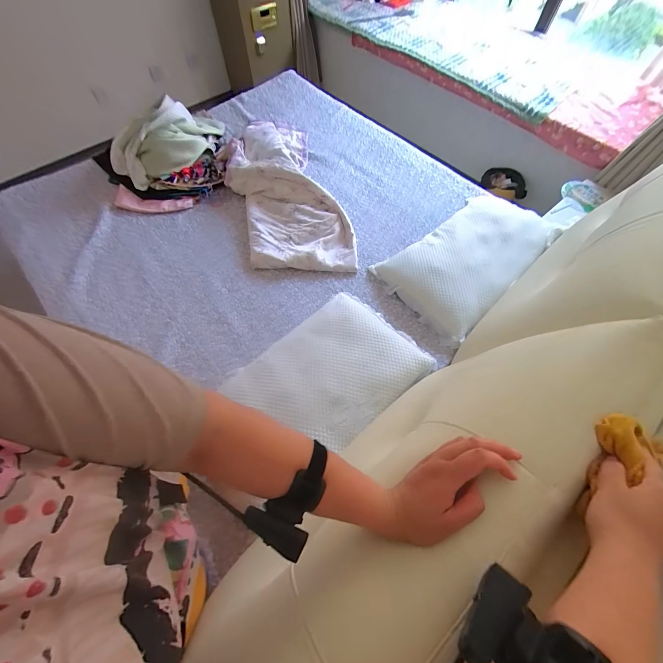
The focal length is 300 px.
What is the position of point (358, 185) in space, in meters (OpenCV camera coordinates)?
(0.126, -0.685, 1.403)

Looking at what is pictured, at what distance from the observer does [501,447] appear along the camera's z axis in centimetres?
34.4

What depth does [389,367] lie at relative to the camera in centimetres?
93.3

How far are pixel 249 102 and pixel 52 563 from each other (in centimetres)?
212.3

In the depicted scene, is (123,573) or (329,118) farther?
(329,118)

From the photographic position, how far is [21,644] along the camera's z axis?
0.157 meters

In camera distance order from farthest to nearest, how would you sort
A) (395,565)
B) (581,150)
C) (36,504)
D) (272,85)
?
(272,85)
(581,150)
(395,565)
(36,504)

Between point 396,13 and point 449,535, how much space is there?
268.0 cm

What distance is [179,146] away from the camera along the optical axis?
1.328 meters

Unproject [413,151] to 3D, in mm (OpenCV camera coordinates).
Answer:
(412, -904, 1496)

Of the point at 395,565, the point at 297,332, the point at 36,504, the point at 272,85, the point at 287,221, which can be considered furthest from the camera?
the point at 272,85

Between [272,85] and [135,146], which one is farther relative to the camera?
[272,85]

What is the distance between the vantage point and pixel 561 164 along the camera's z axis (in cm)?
155.3

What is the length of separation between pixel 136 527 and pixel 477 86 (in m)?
2.161

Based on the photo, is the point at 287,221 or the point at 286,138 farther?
the point at 286,138

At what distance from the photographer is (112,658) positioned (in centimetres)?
18.5

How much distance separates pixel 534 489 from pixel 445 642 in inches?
6.68

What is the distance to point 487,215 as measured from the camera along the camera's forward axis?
1175 mm

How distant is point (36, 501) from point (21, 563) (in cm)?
3.0

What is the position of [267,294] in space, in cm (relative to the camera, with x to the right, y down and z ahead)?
(-24.8, -14.2, 114.6)

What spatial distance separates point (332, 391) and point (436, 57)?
2106mm

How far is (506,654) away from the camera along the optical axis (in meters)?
0.223

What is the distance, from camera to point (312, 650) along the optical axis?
0.934 feet
